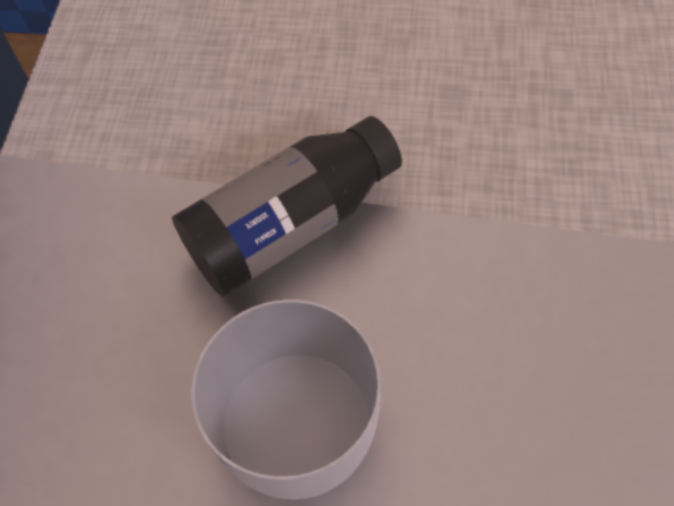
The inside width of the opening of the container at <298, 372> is 70 millimeters.
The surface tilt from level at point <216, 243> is 29 deg.
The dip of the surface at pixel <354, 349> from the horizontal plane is 87 deg.
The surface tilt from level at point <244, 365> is 80 deg.
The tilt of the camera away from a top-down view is 30 deg.
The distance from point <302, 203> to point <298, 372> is 76 millimeters.
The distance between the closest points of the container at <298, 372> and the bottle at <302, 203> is 29 millimeters.
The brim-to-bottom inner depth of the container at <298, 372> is 46 millimeters.
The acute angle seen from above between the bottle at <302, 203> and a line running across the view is 36 deg.
